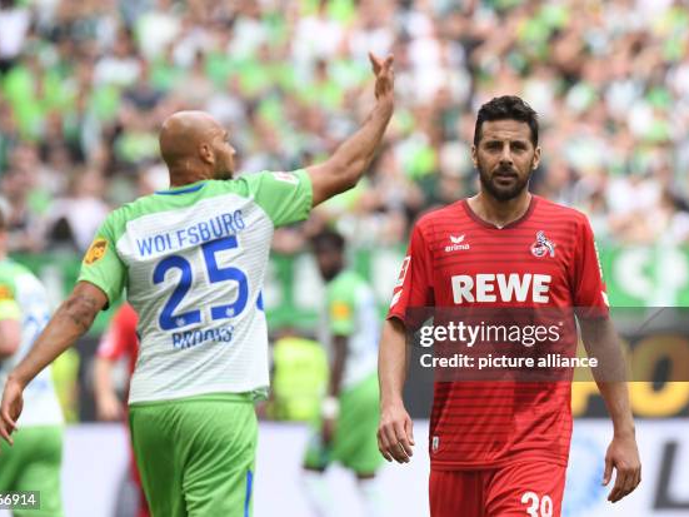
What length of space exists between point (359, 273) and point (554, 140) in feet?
36.0

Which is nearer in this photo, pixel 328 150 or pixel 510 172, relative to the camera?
pixel 510 172

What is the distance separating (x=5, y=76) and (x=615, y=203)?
25.8ft

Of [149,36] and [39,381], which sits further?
[149,36]

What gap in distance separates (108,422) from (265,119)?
1384cm

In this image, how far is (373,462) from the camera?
24610 mm

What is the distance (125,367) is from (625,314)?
4.00 m

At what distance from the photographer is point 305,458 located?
79.6ft

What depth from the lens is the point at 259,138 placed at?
36.2 m

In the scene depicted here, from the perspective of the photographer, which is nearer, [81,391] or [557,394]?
[557,394]

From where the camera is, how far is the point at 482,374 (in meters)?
12.7

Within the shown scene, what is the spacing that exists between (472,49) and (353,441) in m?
14.6

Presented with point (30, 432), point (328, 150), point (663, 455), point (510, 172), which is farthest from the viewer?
point (328, 150)

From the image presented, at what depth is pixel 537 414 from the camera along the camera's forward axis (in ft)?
41.5

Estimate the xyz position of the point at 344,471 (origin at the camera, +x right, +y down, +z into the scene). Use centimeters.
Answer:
(0, 165, 2491)

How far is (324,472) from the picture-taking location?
24343 mm

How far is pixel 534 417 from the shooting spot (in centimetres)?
1263

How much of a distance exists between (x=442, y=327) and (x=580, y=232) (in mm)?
700

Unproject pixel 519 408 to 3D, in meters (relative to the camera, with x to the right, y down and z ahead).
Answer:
(0.69, 0.59, 12.67)

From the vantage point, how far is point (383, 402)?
1236 cm

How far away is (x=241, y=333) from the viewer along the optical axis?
13835 millimetres

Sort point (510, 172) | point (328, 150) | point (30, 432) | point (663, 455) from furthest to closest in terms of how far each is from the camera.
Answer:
point (328, 150) → point (663, 455) → point (30, 432) → point (510, 172)

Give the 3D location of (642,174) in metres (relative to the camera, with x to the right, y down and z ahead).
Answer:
(3.39, -0.95, 36.51)
